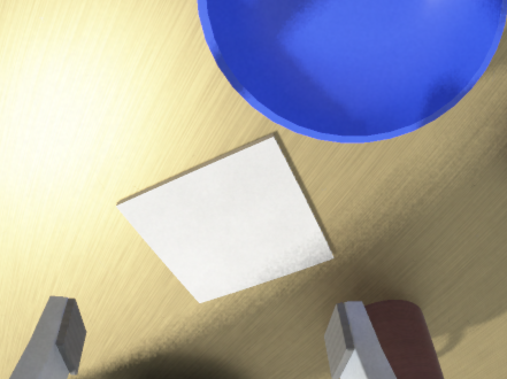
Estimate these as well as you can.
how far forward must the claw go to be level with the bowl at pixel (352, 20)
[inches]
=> About 3.5in
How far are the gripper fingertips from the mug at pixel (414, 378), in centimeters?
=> About 16.2cm
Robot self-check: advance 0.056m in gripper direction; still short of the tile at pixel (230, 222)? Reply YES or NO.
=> YES
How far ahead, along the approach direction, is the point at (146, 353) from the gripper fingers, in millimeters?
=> About 93mm
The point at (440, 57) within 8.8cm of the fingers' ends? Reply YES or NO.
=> NO
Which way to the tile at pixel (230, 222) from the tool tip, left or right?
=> Right
